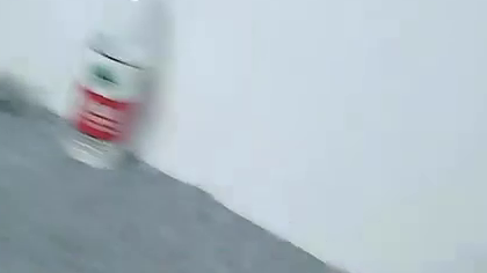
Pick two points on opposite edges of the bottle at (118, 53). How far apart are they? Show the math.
Physical size ≈ 6.5 cm
Opposite edges: (88, 45), (153, 63)
Apparent size = sqrt((153 - 88)^2 + (63 - 45)^2) = 67 px
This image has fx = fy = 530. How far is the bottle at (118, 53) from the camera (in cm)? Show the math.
Distance from the camera = focal length * physical size / apparent size = 530 * 6.5 / 67 = 51.4 cm
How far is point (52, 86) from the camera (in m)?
0.581
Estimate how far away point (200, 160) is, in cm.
58.2
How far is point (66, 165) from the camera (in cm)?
52.1
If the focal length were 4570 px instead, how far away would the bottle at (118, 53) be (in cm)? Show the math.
Distance from the camera = focal length * physical size / apparent size = 4570 * 6.5 / 67 = 443.4 cm
